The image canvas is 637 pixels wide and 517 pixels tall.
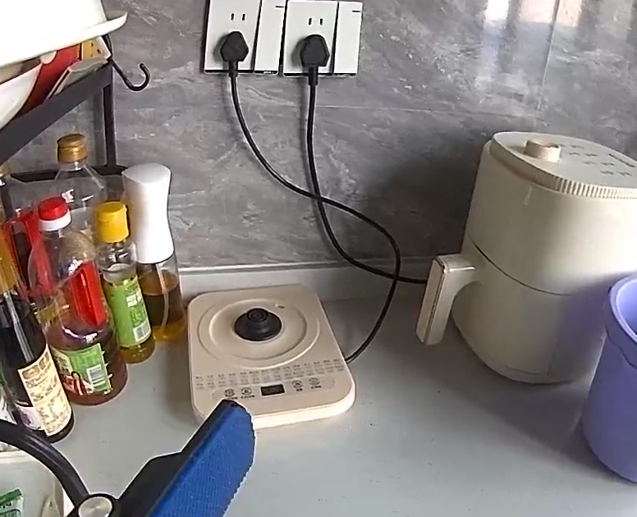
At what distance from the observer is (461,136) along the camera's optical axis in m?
0.614

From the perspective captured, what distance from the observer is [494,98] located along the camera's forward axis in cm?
59.4

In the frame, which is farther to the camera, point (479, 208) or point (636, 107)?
point (636, 107)

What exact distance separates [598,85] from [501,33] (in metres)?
0.176

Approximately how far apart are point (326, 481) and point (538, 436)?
8.84 inches

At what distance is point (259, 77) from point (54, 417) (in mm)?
418

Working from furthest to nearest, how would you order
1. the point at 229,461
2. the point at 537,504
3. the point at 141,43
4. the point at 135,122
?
the point at 135,122
the point at 141,43
the point at 537,504
the point at 229,461

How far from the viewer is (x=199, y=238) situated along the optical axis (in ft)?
2.070

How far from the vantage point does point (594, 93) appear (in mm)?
603

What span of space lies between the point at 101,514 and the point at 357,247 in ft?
1.988

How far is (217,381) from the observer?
0.504 m

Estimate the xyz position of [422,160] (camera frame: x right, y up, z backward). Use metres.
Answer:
(0.129, 0.125, -0.624)

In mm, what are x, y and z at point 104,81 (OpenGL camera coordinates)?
(-232, 177, -471)

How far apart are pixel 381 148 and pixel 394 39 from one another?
0.135 m

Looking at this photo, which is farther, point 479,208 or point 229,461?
point 479,208

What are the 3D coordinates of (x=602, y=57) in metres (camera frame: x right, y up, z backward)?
(0.378, 0.286, -0.577)

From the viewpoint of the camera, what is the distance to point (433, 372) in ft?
1.837

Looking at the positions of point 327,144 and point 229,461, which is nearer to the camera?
point 229,461

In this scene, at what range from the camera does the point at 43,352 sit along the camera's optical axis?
420mm

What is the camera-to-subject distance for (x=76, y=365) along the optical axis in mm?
466

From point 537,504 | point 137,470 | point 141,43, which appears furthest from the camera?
point 141,43

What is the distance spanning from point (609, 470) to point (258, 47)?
0.579 metres

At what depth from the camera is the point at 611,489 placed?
15.45 inches
